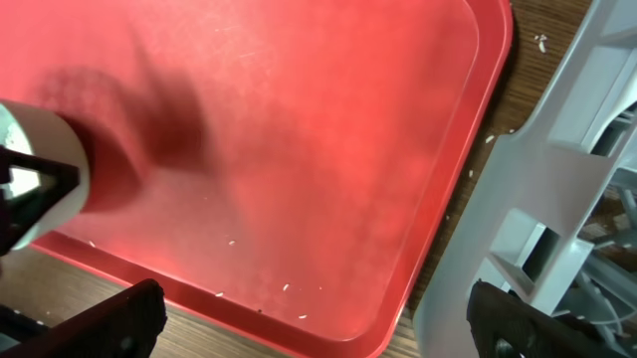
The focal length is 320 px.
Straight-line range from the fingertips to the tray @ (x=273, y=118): 17 cm.
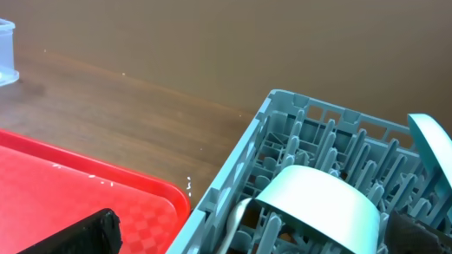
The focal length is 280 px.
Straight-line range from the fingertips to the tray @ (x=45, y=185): 33 cm.
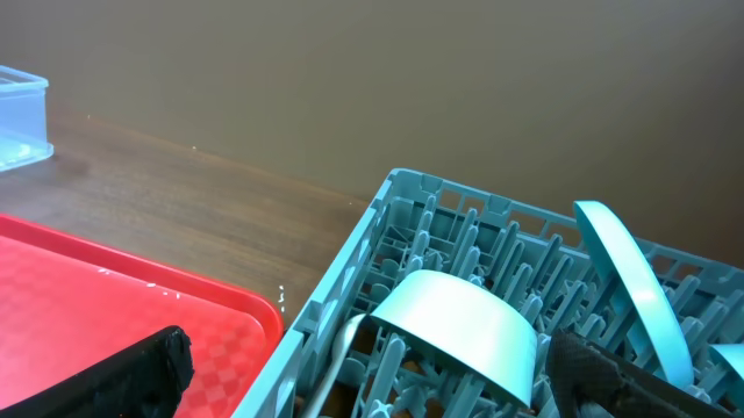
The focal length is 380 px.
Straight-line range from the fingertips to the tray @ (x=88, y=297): 33 cm.
